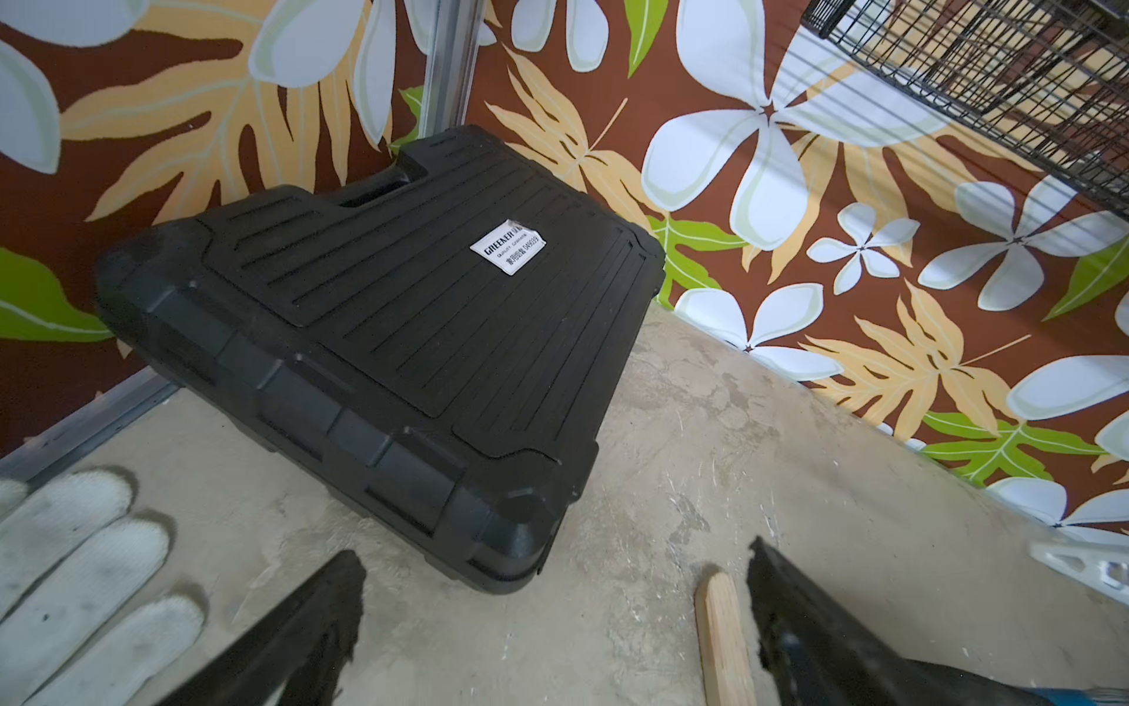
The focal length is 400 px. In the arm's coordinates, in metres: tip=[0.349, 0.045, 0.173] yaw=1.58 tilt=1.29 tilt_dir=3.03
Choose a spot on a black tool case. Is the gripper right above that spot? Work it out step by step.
Black tool case: pixel (378, 342)
Where the gripper would land: (441, 681)
Error right in the picture: about -0.076 m
Error up in the picture: about 0.126 m
Picture right, in the arm's axes = (cos(yaw), sin(yaw)) = (cos(1.58), sin(1.58)) = (-0.009, 1.000)
Picture up, in the arm's axes = (-sin(yaw), cos(yaw)) = (-1.000, -0.009)
Move = error right * picture right + error up * picture up = -0.076 * (-0.009, 1.000) + 0.126 * (-1.000, -0.009) = (-0.125, -0.077) m
Goal = tip + move = (0.349, 0.045) + (-0.125, -0.077) = (0.224, -0.032) m
Distance to move = sqrt((-0.125)^2 + (-0.077)^2) = 0.147 m
Lined up (within 0.02 m)? 0.147 >= 0.02, so no
